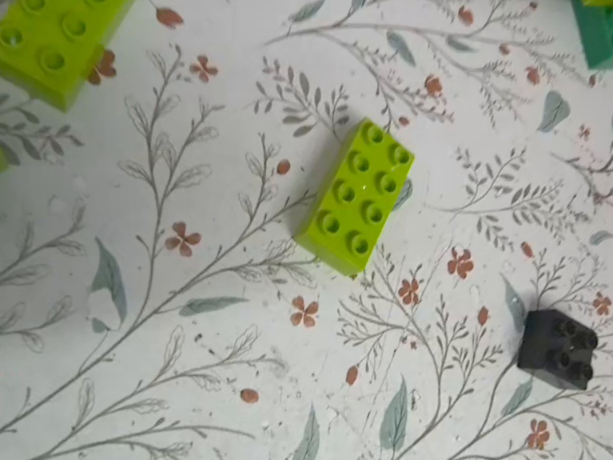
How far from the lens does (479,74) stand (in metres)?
0.31

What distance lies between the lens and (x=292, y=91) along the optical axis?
26.8 cm

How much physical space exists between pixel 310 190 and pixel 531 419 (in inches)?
6.60

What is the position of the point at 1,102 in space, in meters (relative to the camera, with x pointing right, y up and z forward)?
(-0.121, 0.047, 0.223)

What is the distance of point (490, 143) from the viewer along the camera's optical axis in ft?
1.00

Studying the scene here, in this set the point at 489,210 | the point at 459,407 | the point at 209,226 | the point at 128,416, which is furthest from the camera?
the point at 489,210

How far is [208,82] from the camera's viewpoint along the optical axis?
254 mm

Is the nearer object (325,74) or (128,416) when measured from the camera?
(128,416)

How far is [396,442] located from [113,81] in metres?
0.20

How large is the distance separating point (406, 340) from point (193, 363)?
10.4 cm

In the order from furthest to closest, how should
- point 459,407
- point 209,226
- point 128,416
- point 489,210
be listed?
point 489,210 → point 459,407 → point 209,226 → point 128,416

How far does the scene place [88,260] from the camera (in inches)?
8.78

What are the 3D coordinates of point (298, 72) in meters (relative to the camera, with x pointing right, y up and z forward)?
(-0.004, 0.074, 0.271)

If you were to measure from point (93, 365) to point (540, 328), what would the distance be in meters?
0.22

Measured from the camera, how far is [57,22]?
219 mm

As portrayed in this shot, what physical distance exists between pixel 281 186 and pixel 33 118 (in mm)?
106

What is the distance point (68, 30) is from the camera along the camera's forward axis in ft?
0.72

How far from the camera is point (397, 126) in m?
0.29

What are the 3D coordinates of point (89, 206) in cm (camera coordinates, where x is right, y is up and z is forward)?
(-8.8, 0.9, 22.7)

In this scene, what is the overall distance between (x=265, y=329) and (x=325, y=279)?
0.119 feet

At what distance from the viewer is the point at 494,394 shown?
0.28 meters

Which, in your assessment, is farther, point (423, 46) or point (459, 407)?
point (423, 46)

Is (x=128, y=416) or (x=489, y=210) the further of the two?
(x=489, y=210)
